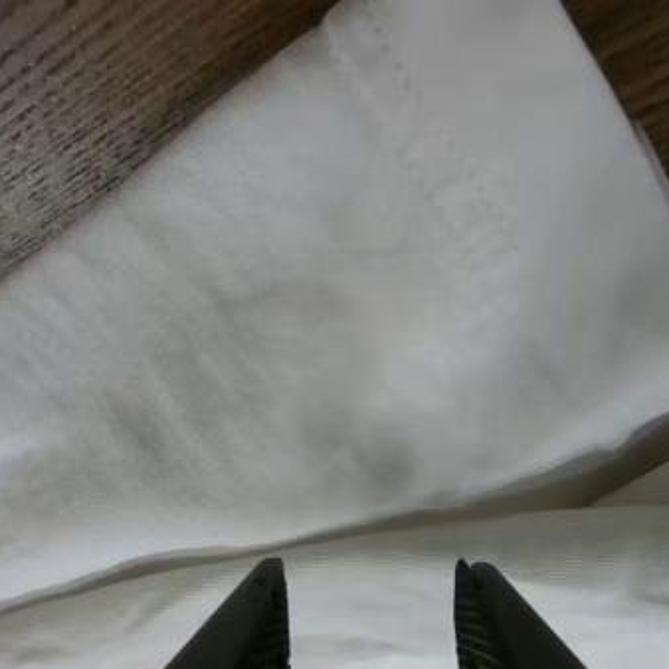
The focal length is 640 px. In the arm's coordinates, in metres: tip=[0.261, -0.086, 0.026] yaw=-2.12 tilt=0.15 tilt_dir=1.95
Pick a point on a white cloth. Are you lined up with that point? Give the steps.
White cloth: pixel (367, 337)
Going straight down, the gripper lands at: (401, 446)
Offset right in the picture ~ -0.006 m
Offset up in the picture ~ 0.023 m
Picture right, in the arm's axes = (cos(yaw), sin(yaw)) = (cos(-2.12), sin(-2.12)) = (-0.522, -0.853)
Picture up, in the arm's axes = (-sin(yaw), cos(yaw)) = (0.853, -0.522)
Move = offset right * picture right + offset up * picture up = -0.006 * (-0.522, -0.853) + 0.023 * (0.853, -0.522) = (0.023, -0.007) m
Target = tip + move = (0.261, -0.086) + (0.023, -0.007) = (0.284, -0.093) m
Length of the move = sqrt(0.023**2 + (-0.007)**2) = 0.024 m
Lined up (within 0.02 m)? 0.024 >= 0.02, so no
